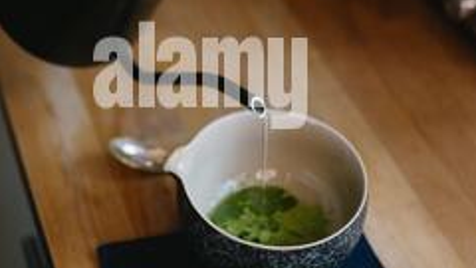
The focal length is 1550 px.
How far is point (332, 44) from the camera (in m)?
1.224
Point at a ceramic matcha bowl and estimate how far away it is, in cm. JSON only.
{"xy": [294, 171], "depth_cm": 106.6}
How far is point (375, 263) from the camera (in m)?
1.031
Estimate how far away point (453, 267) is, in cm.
103.5
